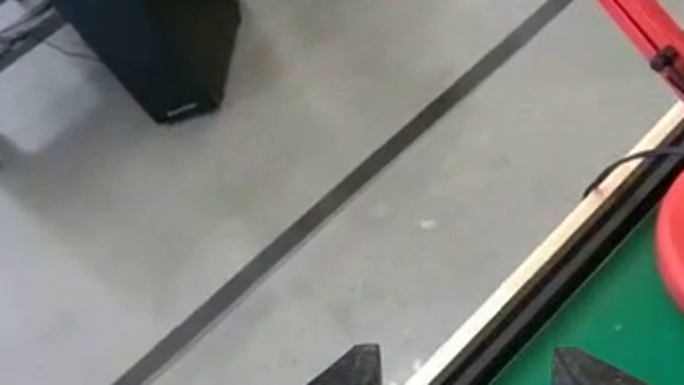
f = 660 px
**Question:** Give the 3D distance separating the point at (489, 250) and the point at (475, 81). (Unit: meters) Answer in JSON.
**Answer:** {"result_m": 0.61}

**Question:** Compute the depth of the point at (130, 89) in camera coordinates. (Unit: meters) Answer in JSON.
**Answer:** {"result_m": 2.27}

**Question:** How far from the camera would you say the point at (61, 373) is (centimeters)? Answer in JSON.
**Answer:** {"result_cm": 179}

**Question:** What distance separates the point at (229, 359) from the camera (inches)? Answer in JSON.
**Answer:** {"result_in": 62}

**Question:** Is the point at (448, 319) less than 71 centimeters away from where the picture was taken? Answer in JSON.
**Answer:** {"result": false}

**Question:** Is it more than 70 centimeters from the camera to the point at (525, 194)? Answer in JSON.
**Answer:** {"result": true}

